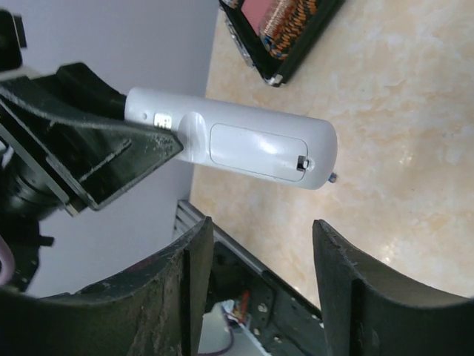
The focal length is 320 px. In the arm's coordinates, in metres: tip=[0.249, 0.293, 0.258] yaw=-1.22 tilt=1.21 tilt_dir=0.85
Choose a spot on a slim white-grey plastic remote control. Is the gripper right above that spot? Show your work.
Slim white-grey plastic remote control: pixel (252, 145)
Spot straight below the gripper: (467, 217)
Error right in the image ≈ -0.034 m
Error up in the image ≈ 0.044 m
Image right, in the arm's axes = (cos(yaw), sin(yaw)) = (cos(-1.22), sin(-1.22)) = (0.344, -0.939)
Image up, in the arm's axes = (-sin(yaw), cos(yaw)) = (0.939, 0.344)
Move = error right × image right + error up × image up = -0.034 × (0.344, -0.939) + 0.044 × (0.939, 0.344) = (0.030, 0.047) m
Goal = tip + move = (0.249, 0.293) + (0.030, 0.047) = (0.279, 0.340) m
Length of the move = √(0.030² + 0.047²) = 0.056 m
Lined up (within 0.02 m)? 0.056 ≥ 0.02, so no
